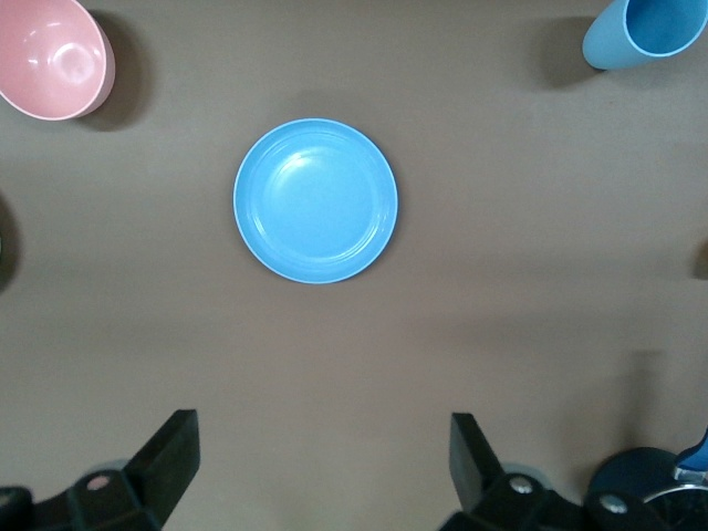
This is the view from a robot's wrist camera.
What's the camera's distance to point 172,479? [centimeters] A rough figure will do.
The depth is 13 centimeters.

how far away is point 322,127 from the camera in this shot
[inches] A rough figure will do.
Looks like 20 inches.

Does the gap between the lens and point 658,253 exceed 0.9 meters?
no

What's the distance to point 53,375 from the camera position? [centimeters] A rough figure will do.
60 centimeters or so.

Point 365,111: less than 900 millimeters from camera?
yes

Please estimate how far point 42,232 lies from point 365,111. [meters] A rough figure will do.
Around 0.45 meters.

